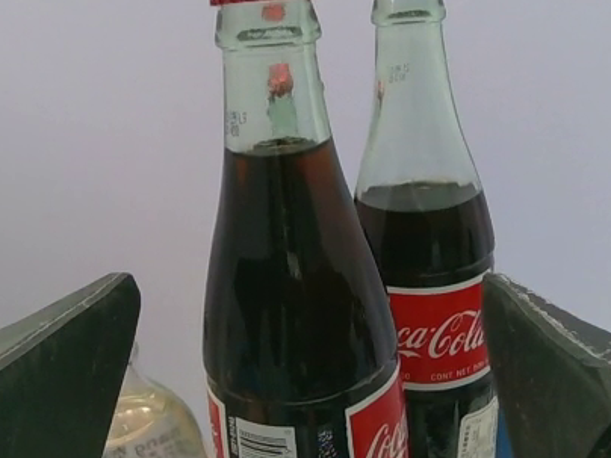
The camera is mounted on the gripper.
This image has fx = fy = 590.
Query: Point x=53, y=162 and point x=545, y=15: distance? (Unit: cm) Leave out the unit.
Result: 42.2
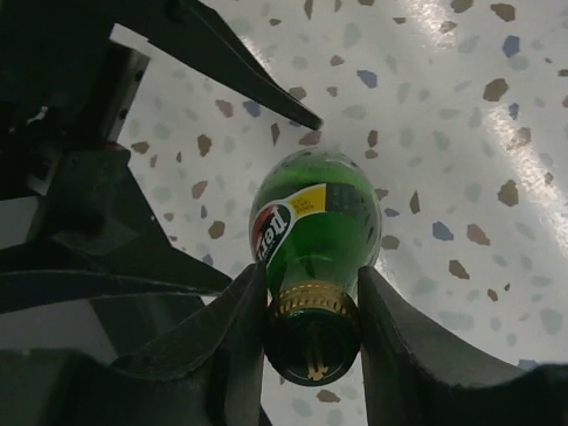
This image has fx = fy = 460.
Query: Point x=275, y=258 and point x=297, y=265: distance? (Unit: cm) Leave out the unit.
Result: 1.5
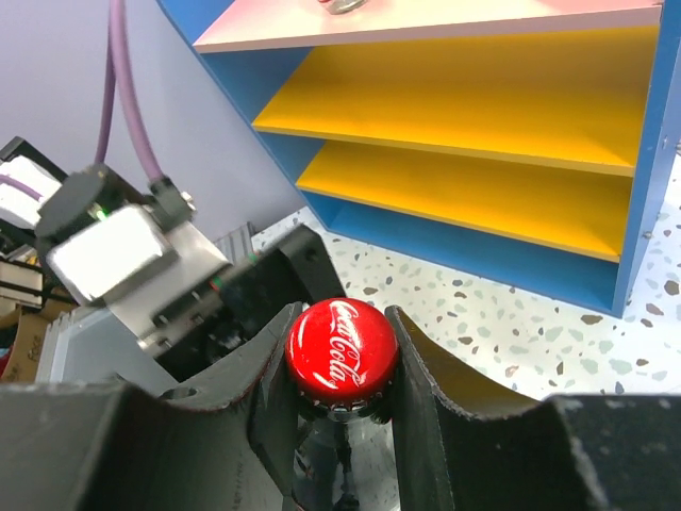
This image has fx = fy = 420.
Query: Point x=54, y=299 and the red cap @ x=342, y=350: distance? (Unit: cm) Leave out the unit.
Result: 260.0
